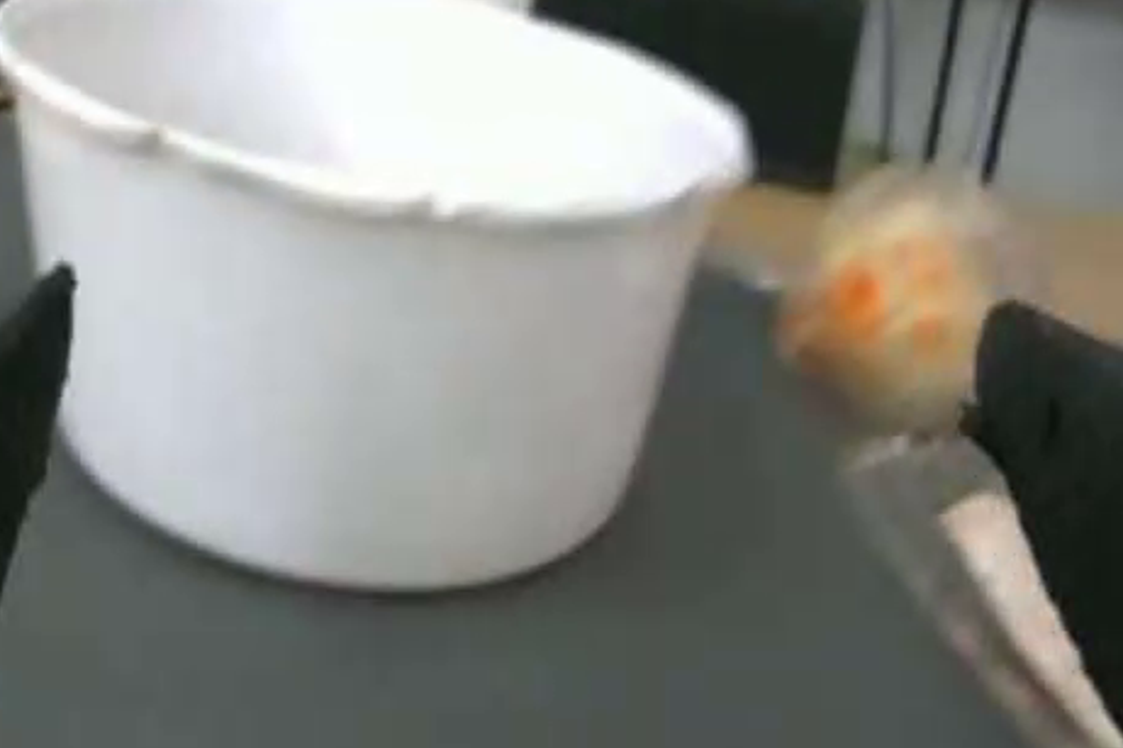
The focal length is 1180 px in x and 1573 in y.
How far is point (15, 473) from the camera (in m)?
0.11
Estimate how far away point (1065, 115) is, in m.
2.89
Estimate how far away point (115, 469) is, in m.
0.32
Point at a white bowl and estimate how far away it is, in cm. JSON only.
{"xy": [378, 232], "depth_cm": 26.8}
